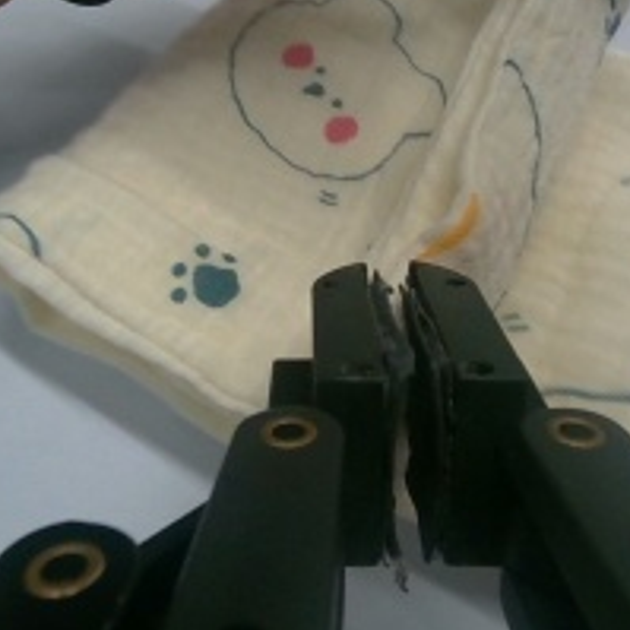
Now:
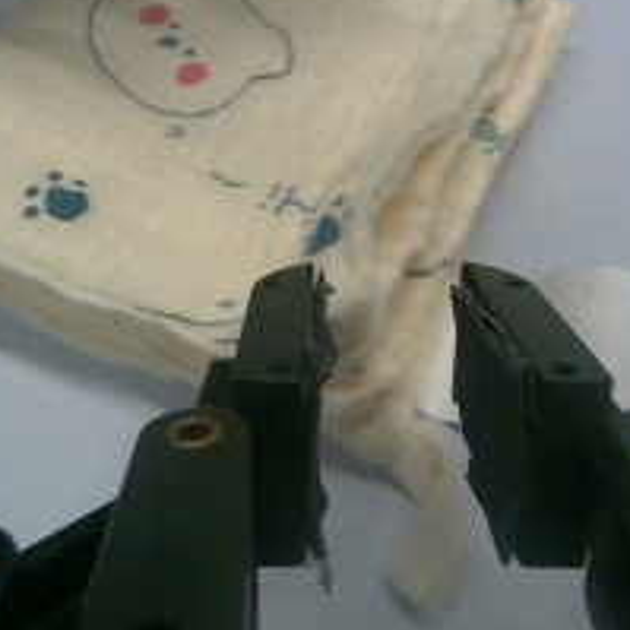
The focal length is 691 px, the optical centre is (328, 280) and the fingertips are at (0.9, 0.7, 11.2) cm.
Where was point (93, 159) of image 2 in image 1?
[242, 230]
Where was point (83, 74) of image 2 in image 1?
[228, 127]
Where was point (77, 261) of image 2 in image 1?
[227, 358]
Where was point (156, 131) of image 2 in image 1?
[307, 197]
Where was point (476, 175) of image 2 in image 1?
out of view
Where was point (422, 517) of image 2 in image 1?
out of view
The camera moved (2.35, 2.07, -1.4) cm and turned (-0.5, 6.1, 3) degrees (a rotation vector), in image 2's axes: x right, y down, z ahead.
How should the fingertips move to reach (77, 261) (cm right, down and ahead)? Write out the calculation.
Match in image 1: (227, 358)
Lens distortion: small
Corrected for the turn = (227, 358) rotated by (0.5, -6.1, -3) degrees = (155, 361)
Shift in y = 361 - 261 = 100 px
Pixels from centre = 361 - 280 = 81 px
Depth = (focal length · move down - pixels from centre · move ahead) / shift = (691 · 2.07 - 81 · (-1.4)) / 100 = (1430.37 - (-113.4)) / 100 = 1543.77 / 100 = 15.4 cm
Right of the camera = (x - centre x) · depth / focal length = (77 - 328) · 15.4 / 691 = -5.6 cm
Down from the camera = (y - centre y) · depth / focal length = (261 - 280) · 15.4 / 691 = -0.4 cm
From the fingertips = (right, down, depth) - fingertips = (-5.6, -0.4, 15.4) - (0.9, 0.7, 11.2) = (-6.5, -1.1, 4.2) cm
Is that point where the fingertips would close? no
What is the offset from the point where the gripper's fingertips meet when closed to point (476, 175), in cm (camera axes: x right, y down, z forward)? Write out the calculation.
Match in image 1: out of view, so can't triangulate
Depth ≈ 16.4 cm
Right of the camera = (x - centre x) · depth / focal length = (476 - 328) · 16.4 / 691 = 3.5 cm
Down from the camera = (y - centre y) · depth / focal length = (175 - 280) · 16.4 / 691 = -2.5 cm
From the fingertips = (right, down, depth) - fingertips = (3.5, -2.5, 16.4) - (0.9, 0.7, 11.2) = (2.6, -3.2, 5.2) cm
Is that point where the fingertips would close? no
